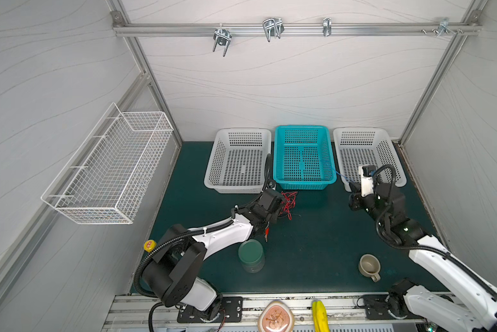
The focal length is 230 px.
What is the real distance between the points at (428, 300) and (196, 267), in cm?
56.8
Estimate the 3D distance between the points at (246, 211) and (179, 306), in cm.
40.1
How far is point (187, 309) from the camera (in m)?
0.75
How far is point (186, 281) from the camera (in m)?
0.44
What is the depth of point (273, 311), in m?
0.73
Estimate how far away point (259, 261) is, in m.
0.76
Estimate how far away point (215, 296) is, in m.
0.65
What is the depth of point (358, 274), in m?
0.82
